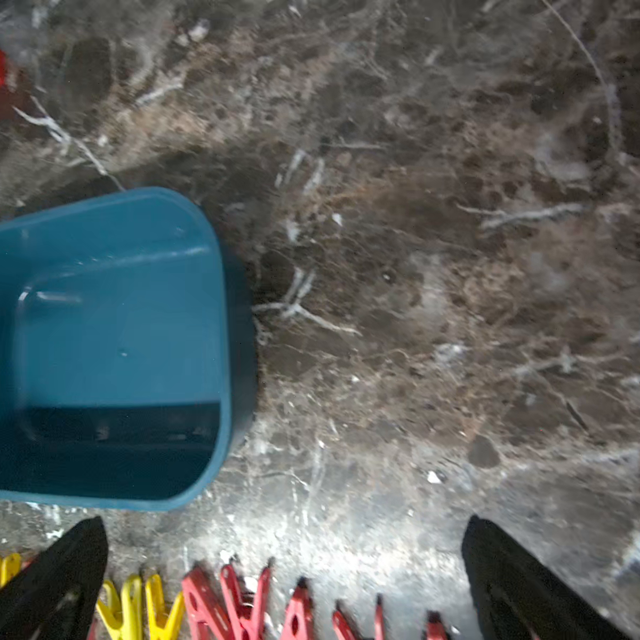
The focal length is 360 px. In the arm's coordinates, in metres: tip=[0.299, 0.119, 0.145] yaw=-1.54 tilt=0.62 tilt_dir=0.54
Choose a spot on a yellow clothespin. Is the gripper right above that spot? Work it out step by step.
Yellow clothespin: pixel (122, 616)
Going straight down, the gripper lands at: (355, 431)
Error right in the image: about -0.171 m
Error up in the image: about -0.139 m
Image right, in the arm's axes = (cos(yaw), sin(yaw)) = (cos(-1.54), sin(-1.54)) = (0.031, -1.000)
Image up, in the arm's axes = (-sin(yaw), cos(yaw)) = (1.000, 0.031)
Move = error right * image right + error up * image up = -0.171 * (0.031, -1.000) + (-0.139) * (1.000, 0.031) = (-0.144, 0.167) m
Goal = tip + move = (0.299, 0.119) + (-0.144, 0.167) = (0.155, 0.286) m
Distance to move = sqrt((-0.144)^2 + 0.167^2) = 0.221 m
Lined up (within 0.02 m)? 0.221 >= 0.02, so no
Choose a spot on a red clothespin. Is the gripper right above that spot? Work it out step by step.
Red clothespin: pixel (246, 616)
Going straight down, the gripper lands at: (355, 431)
Error right in the image: about -0.070 m
Error up in the image: about -0.115 m
Image right, in the arm's axes = (cos(yaw), sin(yaw)) = (cos(-1.54), sin(-1.54)) = (0.031, -1.000)
Image up, in the arm's axes = (-sin(yaw), cos(yaw)) = (1.000, 0.031)
Move = error right * image right + error up * image up = -0.070 * (0.031, -1.000) + (-0.115) * (1.000, 0.031) = (-0.117, 0.066) m
Goal = tip + move = (0.299, 0.119) + (-0.117, 0.066) = (0.182, 0.185) m
Distance to move = sqrt((-0.117)^2 + 0.066^2) = 0.134 m
Lined up (within 0.02 m)? 0.134 >= 0.02, so no
